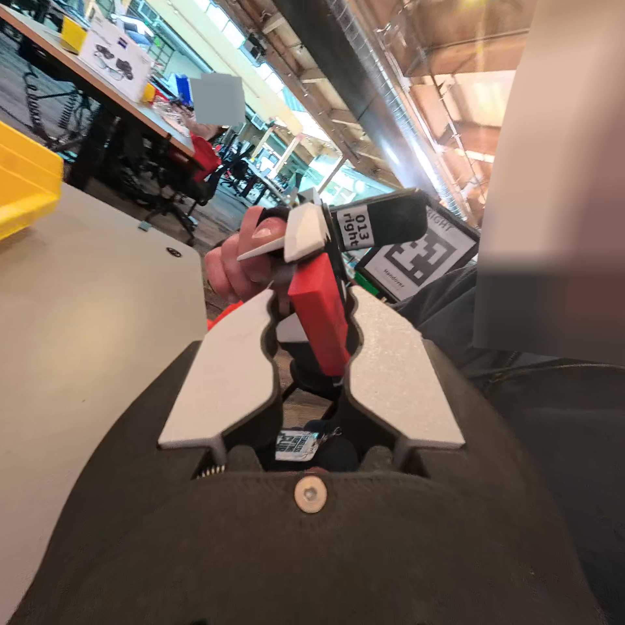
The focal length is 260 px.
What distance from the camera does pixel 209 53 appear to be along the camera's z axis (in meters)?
4.995

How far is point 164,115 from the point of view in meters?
1.685

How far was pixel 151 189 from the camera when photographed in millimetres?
2730

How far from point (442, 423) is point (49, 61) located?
6.342ft

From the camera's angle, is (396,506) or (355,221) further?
(355,221)

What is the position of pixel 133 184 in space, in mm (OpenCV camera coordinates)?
(-1561, -1123, 2293)

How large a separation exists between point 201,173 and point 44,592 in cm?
254.1

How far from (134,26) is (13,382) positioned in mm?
3743

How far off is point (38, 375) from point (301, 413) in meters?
1.526

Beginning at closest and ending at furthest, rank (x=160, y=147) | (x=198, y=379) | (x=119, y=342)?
(x=198, y=379) → (x=119, y=342) → (x=160, y=147)

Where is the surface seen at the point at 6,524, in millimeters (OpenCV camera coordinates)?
(-198, 137, 169)

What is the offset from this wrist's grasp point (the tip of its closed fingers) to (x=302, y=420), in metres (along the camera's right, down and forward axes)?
(-0.062, 0.661, 1.444)

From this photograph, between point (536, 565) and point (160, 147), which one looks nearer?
point (536, 565)

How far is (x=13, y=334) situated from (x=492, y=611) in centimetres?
38.4

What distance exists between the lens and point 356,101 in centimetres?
384.8

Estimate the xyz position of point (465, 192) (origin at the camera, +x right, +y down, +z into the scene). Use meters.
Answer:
(2.890, -2.274, 4.958)

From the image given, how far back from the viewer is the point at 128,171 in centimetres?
228.0

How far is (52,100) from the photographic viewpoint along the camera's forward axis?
287.5cm

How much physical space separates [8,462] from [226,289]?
19.8 centimetres

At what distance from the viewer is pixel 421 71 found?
3408mm

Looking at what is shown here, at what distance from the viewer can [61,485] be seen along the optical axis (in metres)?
0.200

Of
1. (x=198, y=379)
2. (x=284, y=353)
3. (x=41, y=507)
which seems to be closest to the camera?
(x=198, y=379)

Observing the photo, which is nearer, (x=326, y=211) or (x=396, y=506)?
(x=396, y=506)

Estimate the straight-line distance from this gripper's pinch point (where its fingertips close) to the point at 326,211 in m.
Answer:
0.100

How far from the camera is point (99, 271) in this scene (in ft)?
1.297

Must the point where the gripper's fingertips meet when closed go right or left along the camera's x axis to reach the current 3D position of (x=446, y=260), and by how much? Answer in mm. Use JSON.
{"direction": "right", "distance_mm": 404}

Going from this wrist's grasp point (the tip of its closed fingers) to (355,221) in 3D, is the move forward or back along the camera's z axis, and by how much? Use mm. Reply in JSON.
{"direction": "forward", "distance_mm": 105}
